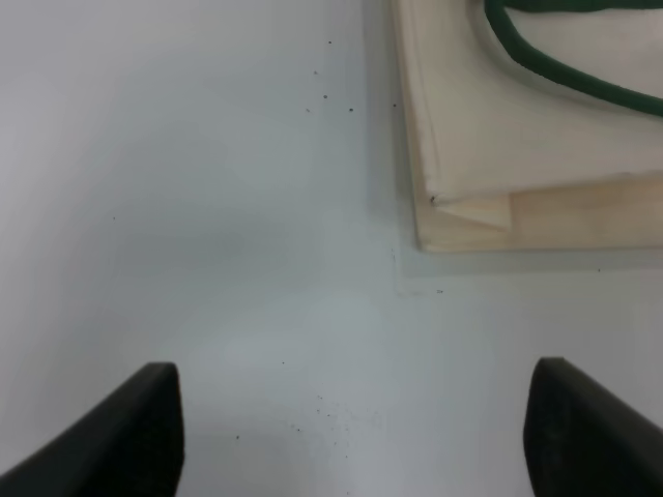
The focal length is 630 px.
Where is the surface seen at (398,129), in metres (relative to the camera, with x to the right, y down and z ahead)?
(0.045, -0.091, 0.468)

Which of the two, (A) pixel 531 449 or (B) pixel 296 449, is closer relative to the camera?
(A) pixel 531 449

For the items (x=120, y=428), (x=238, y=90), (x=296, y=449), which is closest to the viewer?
(x=120, y=428)

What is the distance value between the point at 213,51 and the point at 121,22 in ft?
0.283

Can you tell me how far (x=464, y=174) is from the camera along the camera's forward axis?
385 mm

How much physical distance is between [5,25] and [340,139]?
0.994 ft

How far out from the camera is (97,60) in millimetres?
504

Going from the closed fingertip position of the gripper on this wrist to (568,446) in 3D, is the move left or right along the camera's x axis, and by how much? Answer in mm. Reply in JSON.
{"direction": "right", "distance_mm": 35}

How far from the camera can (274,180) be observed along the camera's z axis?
445 mm

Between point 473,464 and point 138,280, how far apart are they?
0.761 feet

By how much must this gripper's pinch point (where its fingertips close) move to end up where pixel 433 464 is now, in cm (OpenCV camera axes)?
(4.9, 8.6, 22.3)

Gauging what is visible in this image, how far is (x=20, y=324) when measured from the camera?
1.270 feet

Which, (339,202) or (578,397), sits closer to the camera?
(578,397)

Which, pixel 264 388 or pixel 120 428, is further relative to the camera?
pixel 264 388

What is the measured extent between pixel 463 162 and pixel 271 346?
0.163m

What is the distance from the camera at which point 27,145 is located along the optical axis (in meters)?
0.461

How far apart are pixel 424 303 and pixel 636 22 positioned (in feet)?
0.943

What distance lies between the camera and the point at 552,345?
0.383 m

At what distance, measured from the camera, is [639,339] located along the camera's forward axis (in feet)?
1.263

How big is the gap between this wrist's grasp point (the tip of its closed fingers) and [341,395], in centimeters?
24.8

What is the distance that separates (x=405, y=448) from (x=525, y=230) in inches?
6.41

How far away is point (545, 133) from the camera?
41.6 centimetres

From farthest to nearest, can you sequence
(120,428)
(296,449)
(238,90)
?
(238,90) → (296,449) → (120,428)

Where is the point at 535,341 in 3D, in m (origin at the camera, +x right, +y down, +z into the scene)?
(0.120, 0.054, 0.384)

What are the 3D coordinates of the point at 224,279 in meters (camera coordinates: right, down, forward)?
(-0.073, 0.017, 0.404)

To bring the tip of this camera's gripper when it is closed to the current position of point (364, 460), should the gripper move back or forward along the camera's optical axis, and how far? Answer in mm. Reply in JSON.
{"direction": "forward", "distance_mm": 223}

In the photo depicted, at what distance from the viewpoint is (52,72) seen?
49.8 centimetres
